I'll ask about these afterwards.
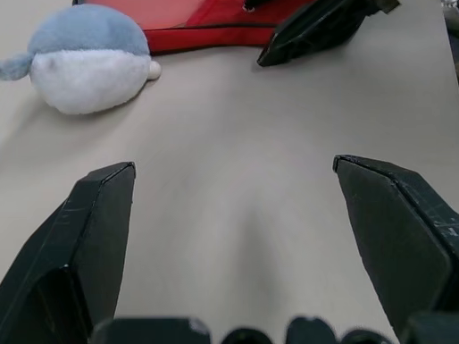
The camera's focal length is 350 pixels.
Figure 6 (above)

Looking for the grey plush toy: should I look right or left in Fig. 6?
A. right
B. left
B.
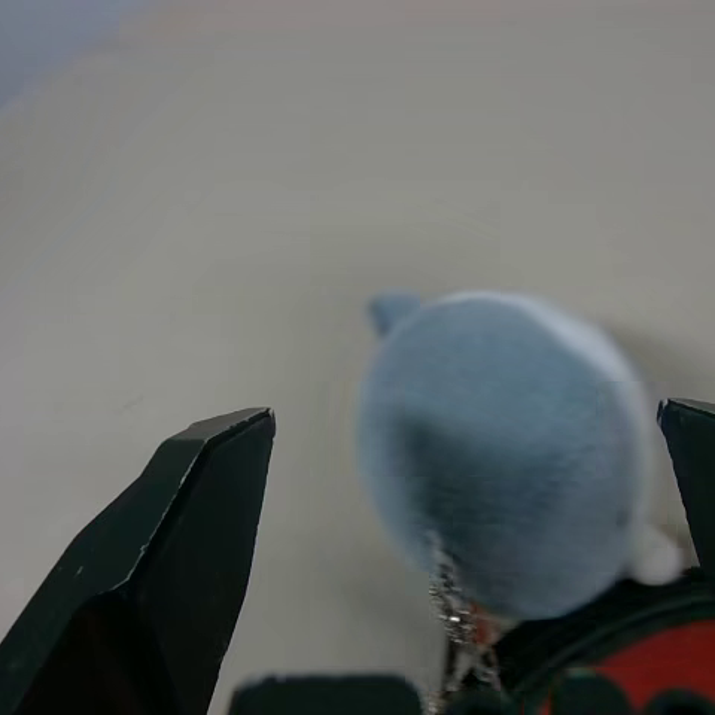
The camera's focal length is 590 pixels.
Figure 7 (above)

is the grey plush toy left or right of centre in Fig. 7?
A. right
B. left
A.
